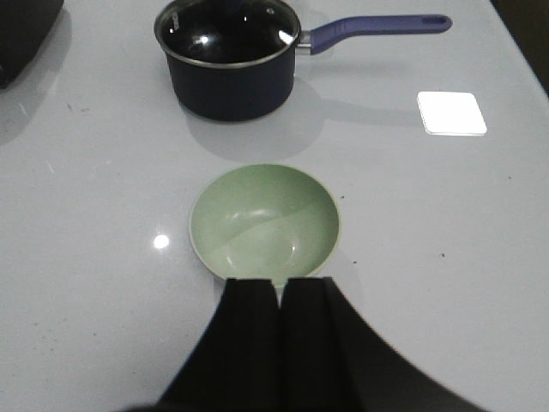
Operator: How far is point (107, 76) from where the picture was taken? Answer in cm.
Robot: I'd say 58.3 centimetres.
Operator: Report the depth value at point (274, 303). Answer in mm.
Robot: Approximately 104 millimetres.
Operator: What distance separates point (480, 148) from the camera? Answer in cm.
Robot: Depth: 51.4 centimetres.
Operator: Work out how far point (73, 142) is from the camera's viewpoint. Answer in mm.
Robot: 506 millimetres from the camera.
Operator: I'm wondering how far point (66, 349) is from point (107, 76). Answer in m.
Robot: About 0.372 metres.
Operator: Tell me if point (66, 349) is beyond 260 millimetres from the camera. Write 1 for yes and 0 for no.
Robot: 1
